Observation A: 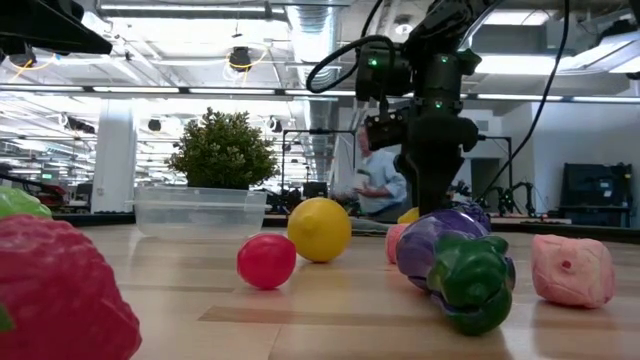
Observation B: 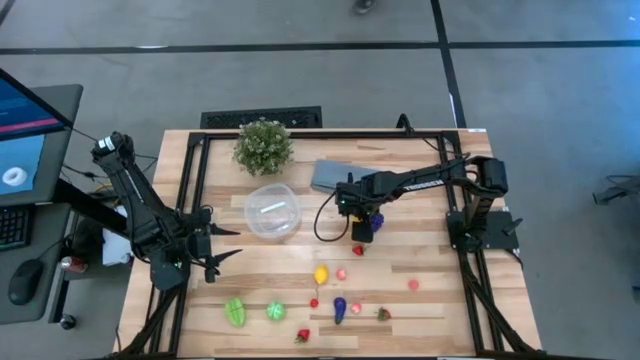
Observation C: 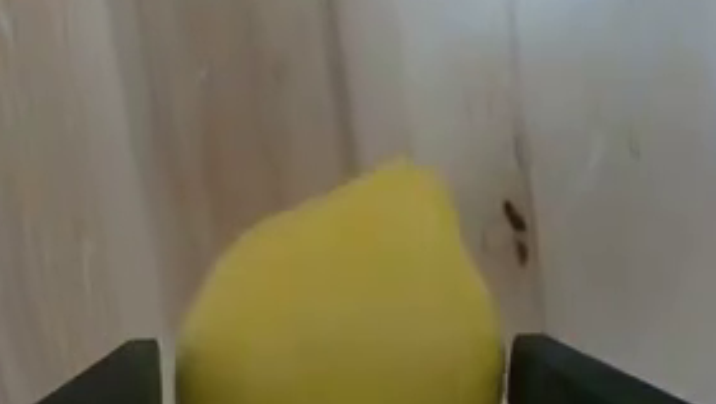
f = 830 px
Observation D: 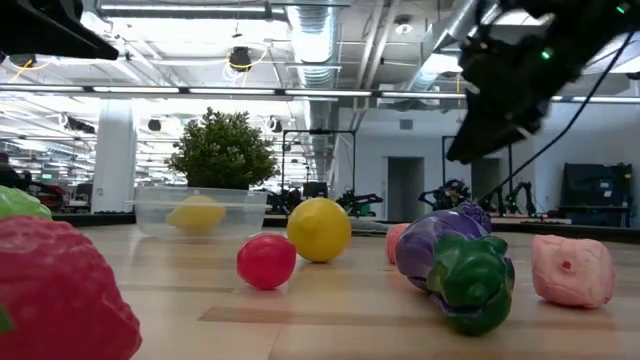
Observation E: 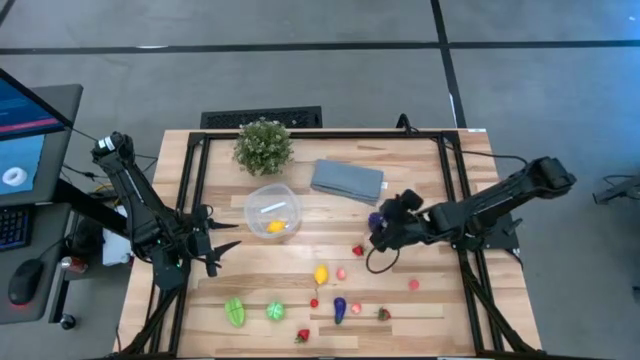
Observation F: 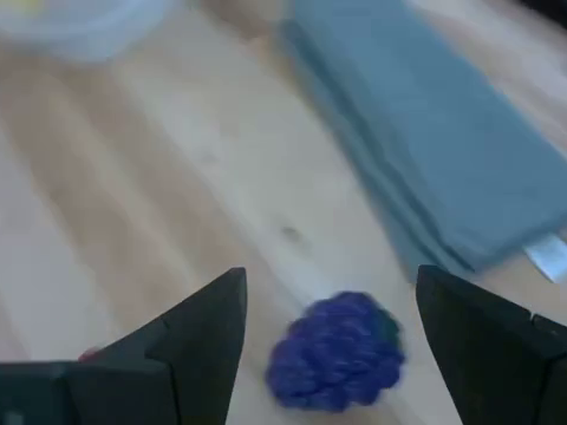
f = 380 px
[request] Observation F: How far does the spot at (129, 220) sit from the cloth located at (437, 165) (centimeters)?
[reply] 18.8 centimetres
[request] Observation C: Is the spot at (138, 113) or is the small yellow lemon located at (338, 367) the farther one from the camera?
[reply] The spot at (138, 113)
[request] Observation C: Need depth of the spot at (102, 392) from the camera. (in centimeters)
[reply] 8.4 centimetres
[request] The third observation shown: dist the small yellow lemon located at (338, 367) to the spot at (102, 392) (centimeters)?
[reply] 2.7 centimetres
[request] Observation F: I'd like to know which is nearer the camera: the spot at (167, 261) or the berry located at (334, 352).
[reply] The berry located at (334, 352)
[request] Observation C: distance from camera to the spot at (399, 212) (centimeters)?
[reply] 10.6 centimetres
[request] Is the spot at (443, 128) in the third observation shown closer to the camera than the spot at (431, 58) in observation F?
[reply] Yes
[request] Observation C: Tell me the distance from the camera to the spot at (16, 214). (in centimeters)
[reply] 12.8 centimetres
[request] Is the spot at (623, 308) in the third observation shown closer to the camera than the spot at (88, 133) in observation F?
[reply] Yes
